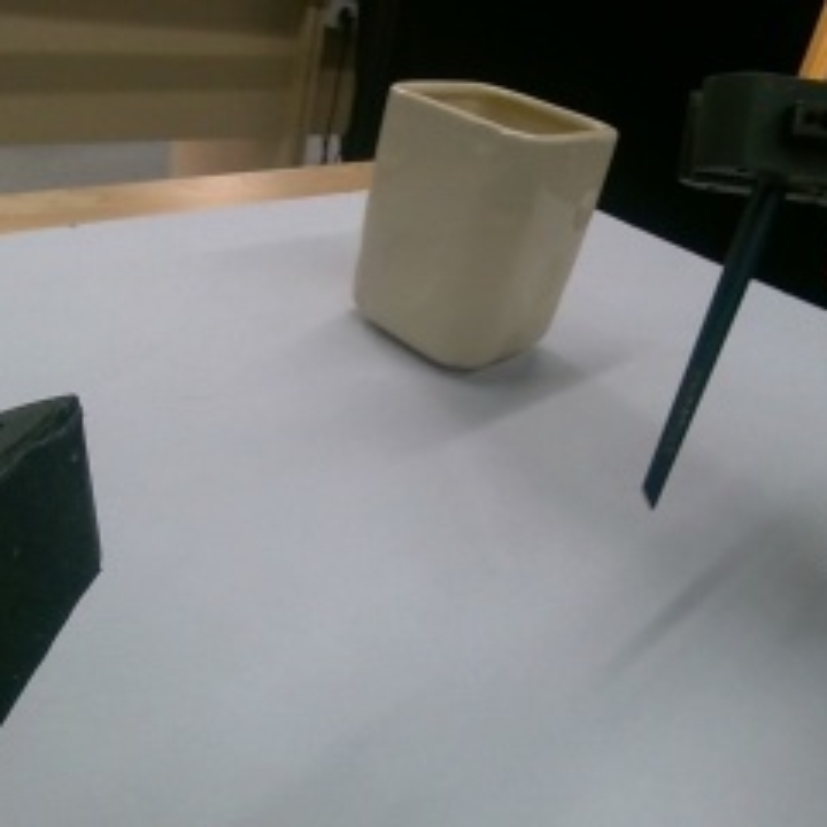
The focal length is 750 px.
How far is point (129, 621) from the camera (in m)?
0.199
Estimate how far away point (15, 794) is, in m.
0.157
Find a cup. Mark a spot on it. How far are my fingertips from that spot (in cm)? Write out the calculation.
Where the fingertips would meet: at (452, 427), depth ≈ 11.2 cm
Cup: at (491, 160), depth ≈ 28.6 cm
Ahead = object depth - fingertip depth = 28.6 - 11.2 = 17.4 cm
Right of the fingertips ≈ 3.0 cm
Down from the fingertips ≈ -9.9 cm
Distance = √(ahead² + right² + down²) = √(17.4² + 3.0² + (-9.9)²) = 20.2 cm
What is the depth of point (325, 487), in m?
0.260
